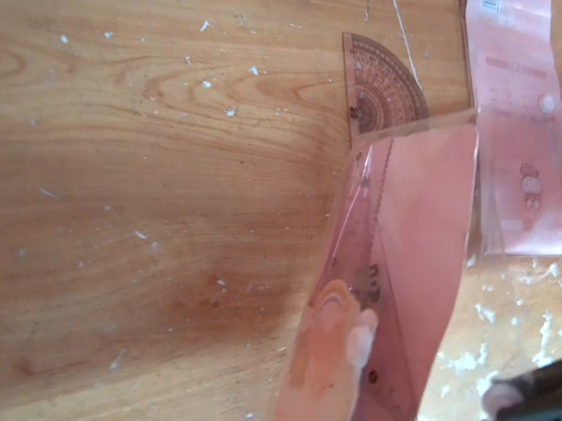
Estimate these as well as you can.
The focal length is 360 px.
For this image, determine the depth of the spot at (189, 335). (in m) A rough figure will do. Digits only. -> 0.18
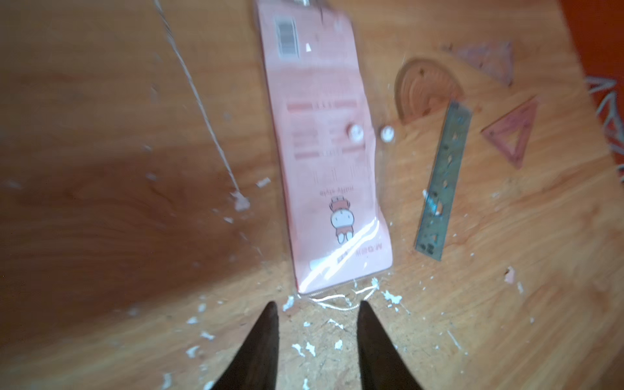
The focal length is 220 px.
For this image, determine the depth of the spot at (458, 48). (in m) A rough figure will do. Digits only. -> 0.26
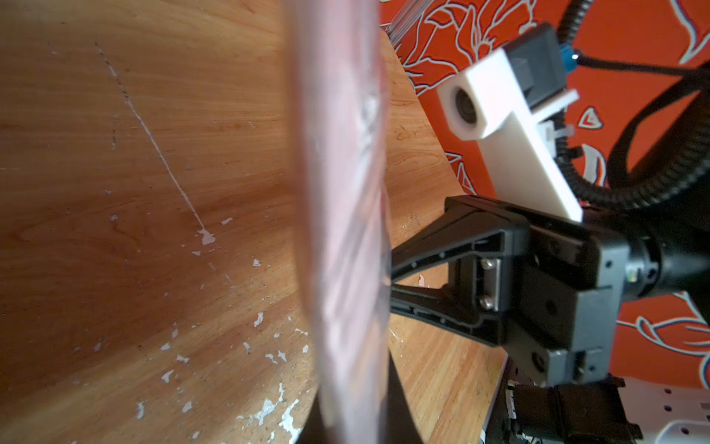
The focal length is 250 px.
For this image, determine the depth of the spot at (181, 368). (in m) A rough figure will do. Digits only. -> 0.17
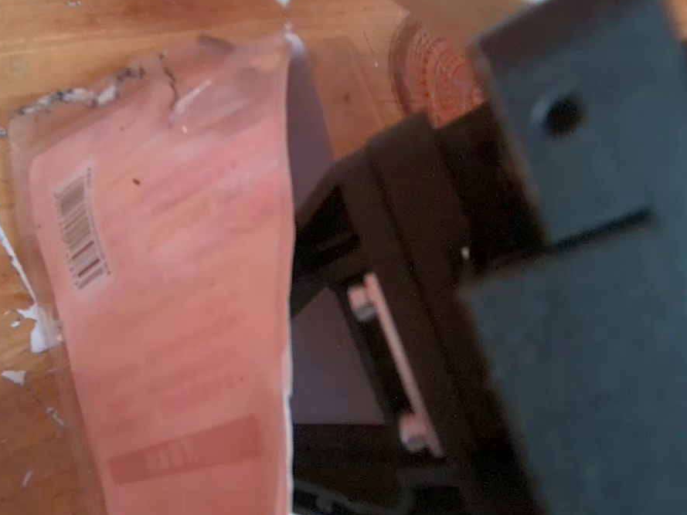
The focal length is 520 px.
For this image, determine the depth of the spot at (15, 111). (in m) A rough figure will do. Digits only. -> 0.15
